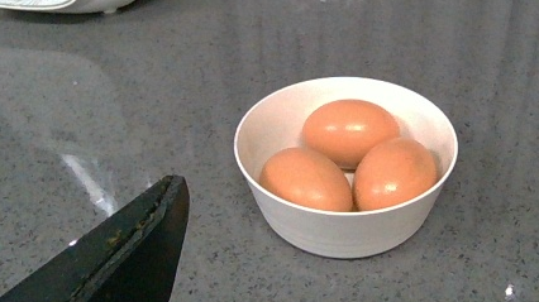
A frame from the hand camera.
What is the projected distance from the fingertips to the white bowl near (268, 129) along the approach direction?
16.5 centimetres

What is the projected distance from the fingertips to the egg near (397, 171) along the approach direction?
12.1 centimetres

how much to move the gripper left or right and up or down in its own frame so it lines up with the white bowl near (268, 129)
Left 5.2 centimetres, then down 10.2 centimetres

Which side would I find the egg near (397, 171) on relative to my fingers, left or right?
Right

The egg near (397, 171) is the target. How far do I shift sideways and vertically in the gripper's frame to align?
Right 1.9 centimetres, then down 9.5 centimetres

